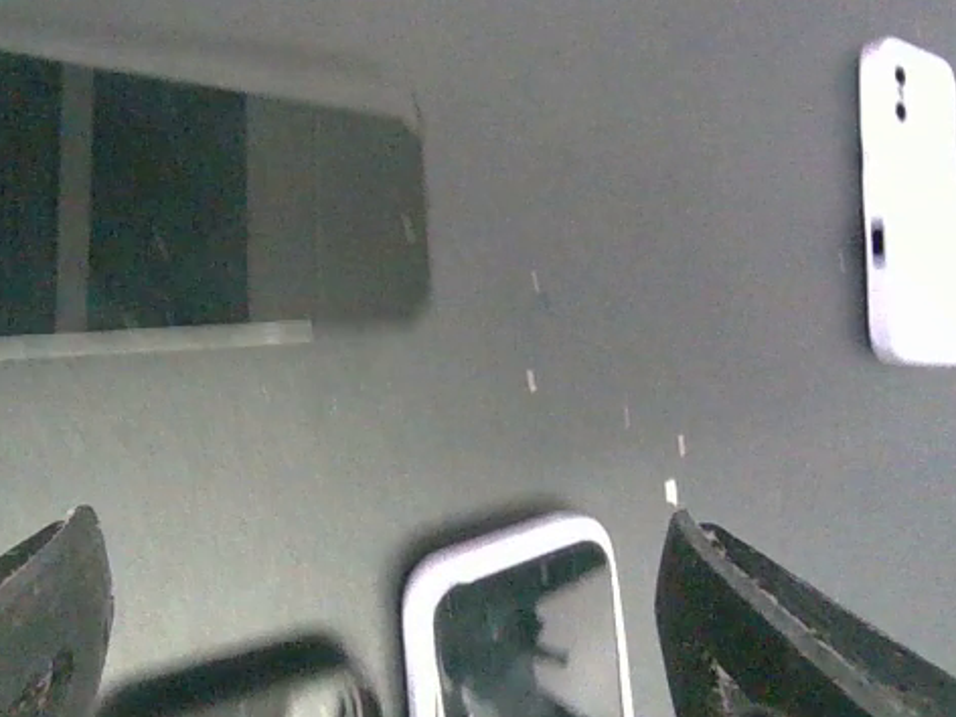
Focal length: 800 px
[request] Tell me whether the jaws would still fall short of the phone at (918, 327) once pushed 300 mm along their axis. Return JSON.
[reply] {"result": false}
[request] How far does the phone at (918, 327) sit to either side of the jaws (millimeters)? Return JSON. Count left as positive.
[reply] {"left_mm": -249}
